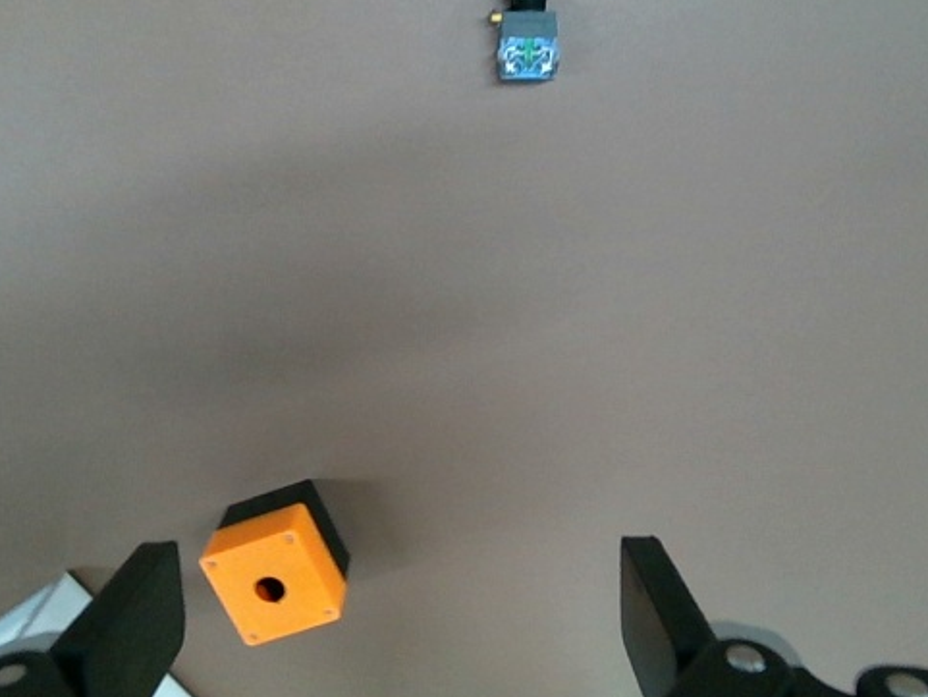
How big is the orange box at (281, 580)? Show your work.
True size: about 9.6 cm
Endpoints: (253, 498), (298, 629)
Apparent size = sqrt((298 - 253)^2 + (629 - 498)^2) = 139 px
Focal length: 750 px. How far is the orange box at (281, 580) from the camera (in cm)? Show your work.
Depth = focal length * true size / apparent size = 750 * 9.6 / 139 = 51.8 cm
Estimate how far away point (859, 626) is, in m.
0.58
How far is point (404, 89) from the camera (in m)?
0.47
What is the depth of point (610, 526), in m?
0.56
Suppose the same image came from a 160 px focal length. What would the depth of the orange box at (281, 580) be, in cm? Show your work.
Depth = focal length * true size / apparent size = 160 * 9.6 / 139 = 11.1 cm
